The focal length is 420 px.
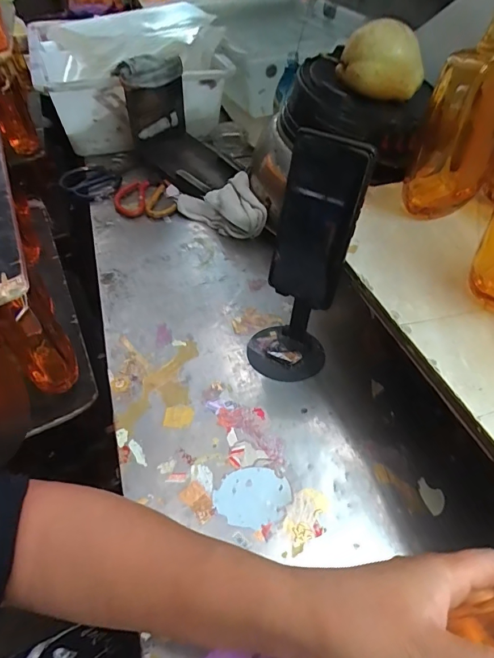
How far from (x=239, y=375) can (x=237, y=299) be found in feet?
0.444

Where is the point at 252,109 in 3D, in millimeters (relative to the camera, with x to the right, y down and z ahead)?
(12, -495, 949)

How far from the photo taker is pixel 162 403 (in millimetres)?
453

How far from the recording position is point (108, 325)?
1.728ft

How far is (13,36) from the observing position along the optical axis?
3.481 feet

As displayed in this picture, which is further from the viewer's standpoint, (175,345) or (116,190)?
(116,190)

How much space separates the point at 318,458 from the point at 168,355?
0.209 m

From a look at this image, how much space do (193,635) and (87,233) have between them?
3.693 feet

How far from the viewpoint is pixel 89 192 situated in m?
0.721

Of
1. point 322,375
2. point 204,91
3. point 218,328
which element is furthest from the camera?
point 204,91

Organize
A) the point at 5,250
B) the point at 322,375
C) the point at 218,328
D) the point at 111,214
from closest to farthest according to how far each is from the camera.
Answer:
the point at 5,250 < the point at 322,375 < the point at 218,328 < the point at 111,214

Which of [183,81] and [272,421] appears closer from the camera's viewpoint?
[272,421]

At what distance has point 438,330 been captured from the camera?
0.365m

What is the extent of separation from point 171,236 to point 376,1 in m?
1.016

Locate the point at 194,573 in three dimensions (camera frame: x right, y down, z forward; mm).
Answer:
(-31, 142, 246)

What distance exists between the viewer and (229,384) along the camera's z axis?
1.547ft

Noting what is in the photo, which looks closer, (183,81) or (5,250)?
(5,250)

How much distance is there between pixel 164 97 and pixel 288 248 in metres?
0.454

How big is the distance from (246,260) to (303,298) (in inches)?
8.27

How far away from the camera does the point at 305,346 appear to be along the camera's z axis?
0.508 metres

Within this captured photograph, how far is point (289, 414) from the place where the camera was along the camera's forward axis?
1.470 feet

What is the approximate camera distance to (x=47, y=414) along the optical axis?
539 millimetres

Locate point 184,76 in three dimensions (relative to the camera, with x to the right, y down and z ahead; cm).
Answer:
(-11.0, -44.2, 73.9)
